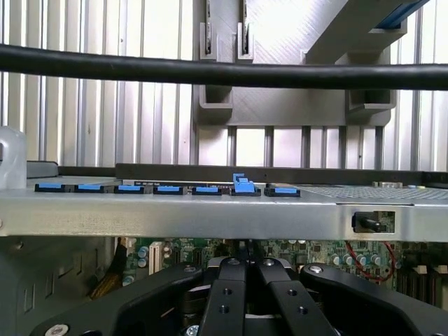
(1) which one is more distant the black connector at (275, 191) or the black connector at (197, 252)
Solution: The black connector at (197, 252) is more distant.
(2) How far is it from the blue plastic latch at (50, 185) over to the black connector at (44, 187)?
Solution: I'd say 0.003 m.
